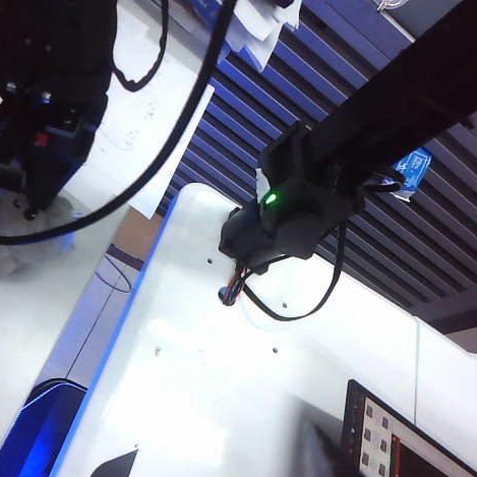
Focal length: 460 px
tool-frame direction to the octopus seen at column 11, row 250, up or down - down
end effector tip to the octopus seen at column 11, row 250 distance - 0.251 m
